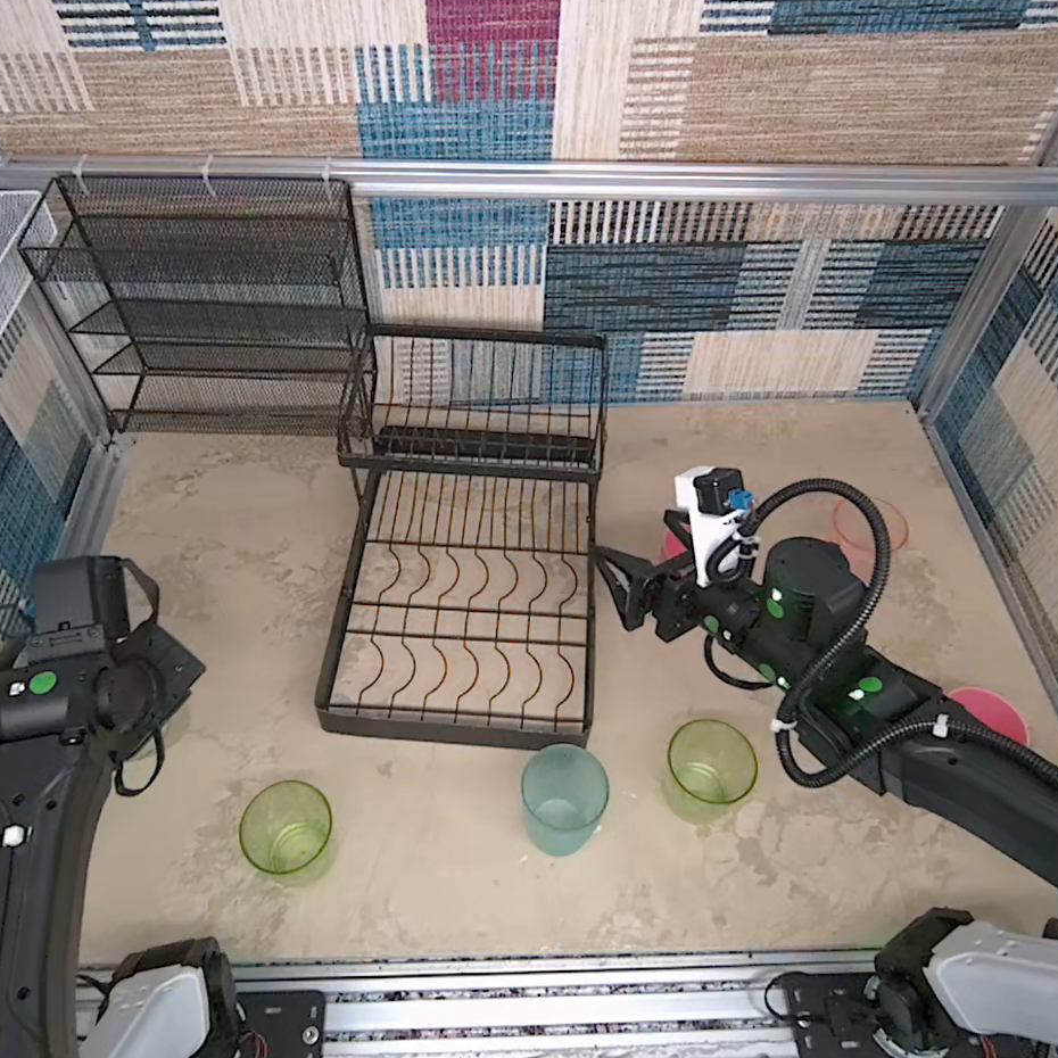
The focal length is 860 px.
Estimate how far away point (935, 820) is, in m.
0.868
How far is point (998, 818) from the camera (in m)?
0.524
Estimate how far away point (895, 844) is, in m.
0.860
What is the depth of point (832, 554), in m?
0.618
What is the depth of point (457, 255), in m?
1.087
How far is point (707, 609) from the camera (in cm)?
70.0
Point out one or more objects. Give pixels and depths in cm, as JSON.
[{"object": "green cup", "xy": [712, 763], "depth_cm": 89.7}, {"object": "teal frosted cup", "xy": [567, 794], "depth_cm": 86.2}, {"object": "black mesh shelf rack", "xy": [200, 303], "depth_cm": 112.8}]
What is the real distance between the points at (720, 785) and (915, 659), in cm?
28.6
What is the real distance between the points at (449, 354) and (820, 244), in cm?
49.4
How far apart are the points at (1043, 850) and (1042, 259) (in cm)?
78.6
